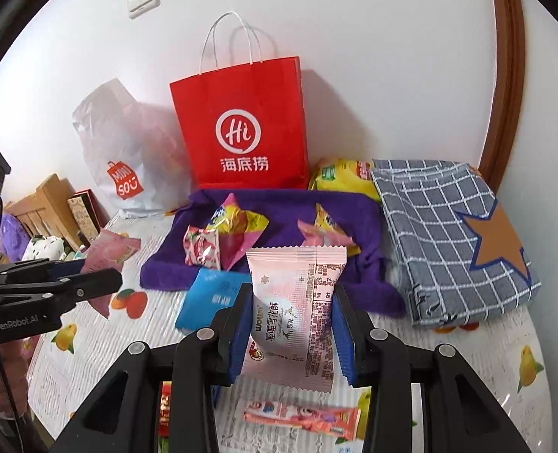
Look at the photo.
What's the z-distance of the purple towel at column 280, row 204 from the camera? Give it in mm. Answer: 439 mm
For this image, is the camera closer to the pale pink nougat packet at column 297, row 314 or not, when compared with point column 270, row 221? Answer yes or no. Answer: Yes
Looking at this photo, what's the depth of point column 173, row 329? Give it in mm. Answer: 274 mm
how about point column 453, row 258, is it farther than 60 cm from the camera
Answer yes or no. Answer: No
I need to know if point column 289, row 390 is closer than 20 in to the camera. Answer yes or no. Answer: Yes
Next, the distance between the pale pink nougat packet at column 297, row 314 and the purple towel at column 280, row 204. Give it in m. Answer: 0.343 m
